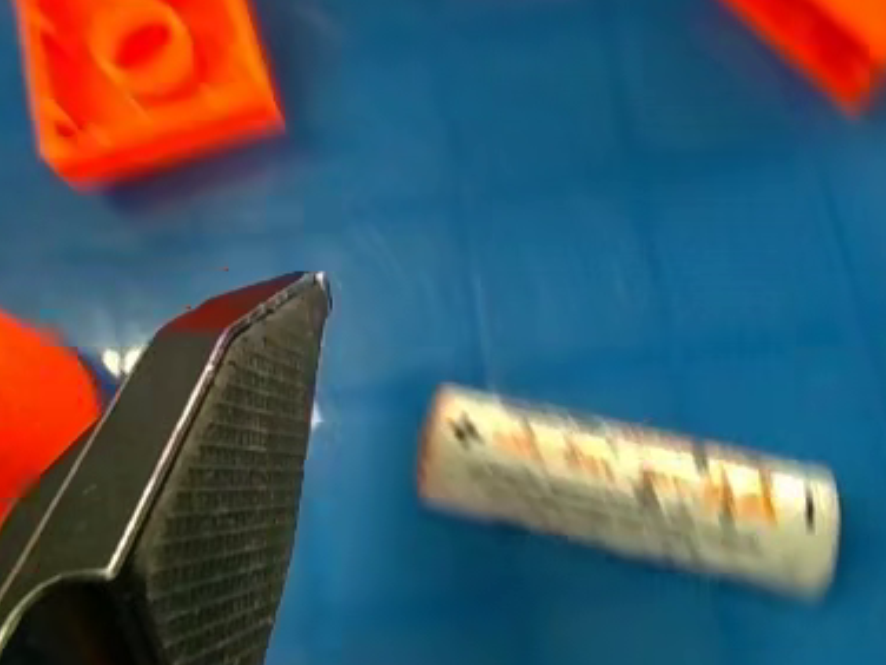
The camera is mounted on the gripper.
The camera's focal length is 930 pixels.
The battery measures 1.6 centimetres across.
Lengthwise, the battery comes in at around 5.3 centimetres.
